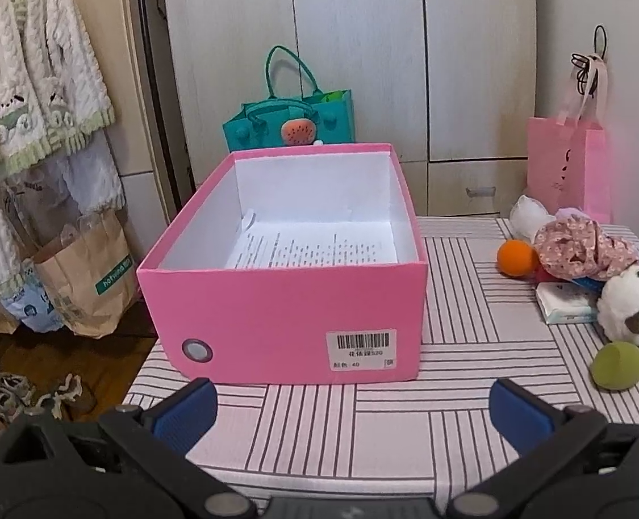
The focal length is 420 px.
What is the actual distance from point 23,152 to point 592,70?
4.509ft

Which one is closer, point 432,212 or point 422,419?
point 422,419

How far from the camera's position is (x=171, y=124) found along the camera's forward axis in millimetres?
1244

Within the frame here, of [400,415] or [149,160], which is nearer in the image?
[400,415]

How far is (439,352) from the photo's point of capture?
1.138 feet

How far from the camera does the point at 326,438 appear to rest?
282 mm

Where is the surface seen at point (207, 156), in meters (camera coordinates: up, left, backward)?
(0.307, 0.333, -1.206)

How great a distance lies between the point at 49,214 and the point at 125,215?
0.357 metres

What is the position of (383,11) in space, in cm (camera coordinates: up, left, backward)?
(67.9, -16.0, -100.7)

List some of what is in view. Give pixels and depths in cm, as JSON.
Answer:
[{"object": "pink box", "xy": [282, 324], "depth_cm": 29.5}, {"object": "printed sheet", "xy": [313, 247], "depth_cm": 51.7}]

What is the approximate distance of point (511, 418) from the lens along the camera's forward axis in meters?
0.113

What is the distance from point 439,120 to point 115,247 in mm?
1077

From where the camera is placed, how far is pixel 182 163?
50.62 inches

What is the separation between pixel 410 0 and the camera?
38.86 inches

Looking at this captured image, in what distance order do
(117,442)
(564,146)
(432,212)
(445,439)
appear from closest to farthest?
(117,442), (445,439), (564,146), (432,212)

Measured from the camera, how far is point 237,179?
543 millimetres

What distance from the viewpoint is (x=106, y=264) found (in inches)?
47.87

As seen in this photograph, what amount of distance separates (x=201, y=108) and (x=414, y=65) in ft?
2.007
